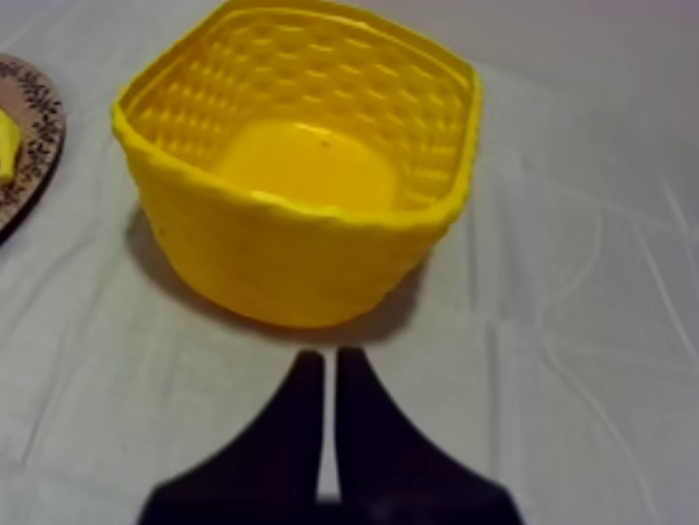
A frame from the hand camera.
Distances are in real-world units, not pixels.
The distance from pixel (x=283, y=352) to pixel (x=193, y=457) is 0.079 m.
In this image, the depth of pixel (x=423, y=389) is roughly 0.306 m.
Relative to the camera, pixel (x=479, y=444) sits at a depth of 0.290 m.
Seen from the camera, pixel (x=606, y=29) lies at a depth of 0.547 m.
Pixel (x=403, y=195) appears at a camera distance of 0.386 m.
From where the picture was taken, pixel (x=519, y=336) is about 0.347 m away.
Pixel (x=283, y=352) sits 0.300 m from the camera.
